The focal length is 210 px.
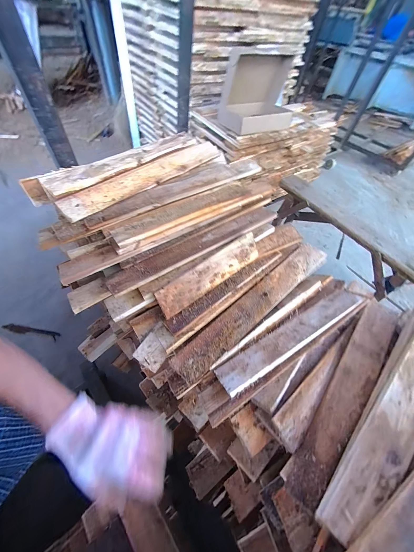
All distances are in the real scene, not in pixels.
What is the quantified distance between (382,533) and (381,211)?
2541 mm

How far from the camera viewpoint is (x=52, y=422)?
0.304 meters

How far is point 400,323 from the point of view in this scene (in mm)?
519

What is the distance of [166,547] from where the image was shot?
429 mm

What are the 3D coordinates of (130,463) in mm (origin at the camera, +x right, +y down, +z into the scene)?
(-110, 271, 305)

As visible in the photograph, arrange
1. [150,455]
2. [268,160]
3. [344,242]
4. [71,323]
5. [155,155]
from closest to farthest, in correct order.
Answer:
[150,455], [155,155], [71,323], [268,160], [344,242]

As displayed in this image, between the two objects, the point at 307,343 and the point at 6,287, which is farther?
the point at 6,287

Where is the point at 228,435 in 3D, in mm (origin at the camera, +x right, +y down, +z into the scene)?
(55, 398, 525)

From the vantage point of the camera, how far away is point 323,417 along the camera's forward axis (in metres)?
0.410

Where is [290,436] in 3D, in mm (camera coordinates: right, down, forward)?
(156, 299, 394)

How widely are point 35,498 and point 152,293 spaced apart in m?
0.979

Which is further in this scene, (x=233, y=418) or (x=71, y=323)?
(x=71, y=323)

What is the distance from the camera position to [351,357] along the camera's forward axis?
1.606ft

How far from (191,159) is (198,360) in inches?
23.39

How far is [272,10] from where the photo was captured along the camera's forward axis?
123.3 cm

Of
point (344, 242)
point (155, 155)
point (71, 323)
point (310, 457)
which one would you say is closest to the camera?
point (310, 457)

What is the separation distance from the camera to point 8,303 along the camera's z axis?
135.7 cm

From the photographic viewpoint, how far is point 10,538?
722 mm

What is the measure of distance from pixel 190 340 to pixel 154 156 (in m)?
0.557

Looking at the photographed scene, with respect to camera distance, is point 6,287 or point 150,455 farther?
point 6,287

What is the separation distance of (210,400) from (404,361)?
40.2cm

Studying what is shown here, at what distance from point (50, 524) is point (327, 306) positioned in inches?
48.52

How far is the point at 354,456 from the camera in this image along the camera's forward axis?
34.7 centimetres
